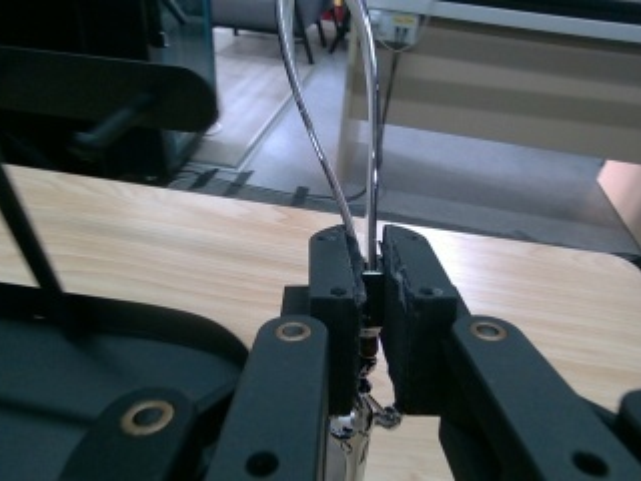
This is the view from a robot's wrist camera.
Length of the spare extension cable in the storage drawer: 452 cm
Depth comparison between pixel (469, 75) and pixel (307, 371): which is farther?
pixel (469, 75)
What's the camera depth reading for the point at (57, 85)?
about 172 mm
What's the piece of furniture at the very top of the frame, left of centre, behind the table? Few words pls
a grey chair
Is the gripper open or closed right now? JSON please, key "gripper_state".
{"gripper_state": "closed"}
Could you estimate how far pixel (569, 211) is from the camera?
about 1757 mm
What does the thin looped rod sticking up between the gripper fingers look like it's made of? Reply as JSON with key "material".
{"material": "shiny metal"}
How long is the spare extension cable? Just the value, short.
452 cm
